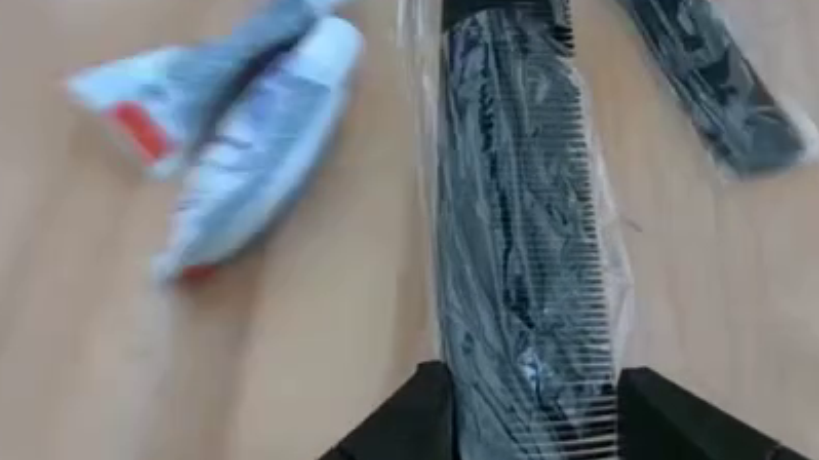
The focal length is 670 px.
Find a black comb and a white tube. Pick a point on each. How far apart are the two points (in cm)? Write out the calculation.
Black comb: pixel (524, 296), depth ~ 12.2 cm
White tube: pixel (249, 173), depth ~ 18.0 cm
Offset across the image ~ 7.6 cm
Depth offset = 18.0 - 12.2 = 5.8 cm
Total distance = sqrt(offset across the image**2 + depth offset**2) = sqrt(7.6**2 + 5.8**2) = 9.6 cm
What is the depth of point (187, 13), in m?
0.24
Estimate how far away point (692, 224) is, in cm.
19.4
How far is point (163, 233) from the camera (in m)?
0.19
